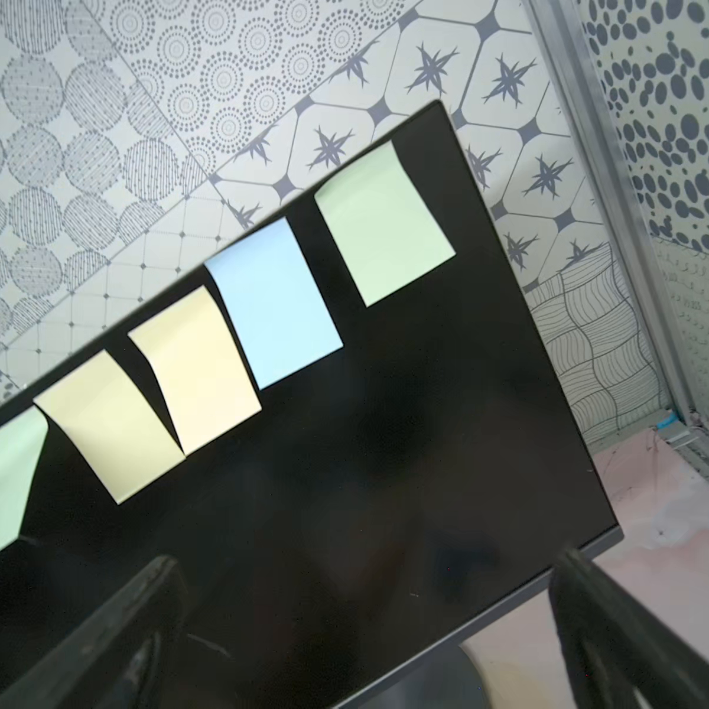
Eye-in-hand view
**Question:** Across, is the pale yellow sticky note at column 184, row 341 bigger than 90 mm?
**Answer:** No.

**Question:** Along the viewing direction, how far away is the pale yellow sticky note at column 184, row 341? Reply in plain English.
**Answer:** The picture puts the pale yellow sticky note at column 184, row 341 at a depth of 234 mm.

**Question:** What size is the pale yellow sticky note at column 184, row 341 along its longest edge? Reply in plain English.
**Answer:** In real life, the pale yellow sticky note at column 184, row 341 is about 76 mm long.

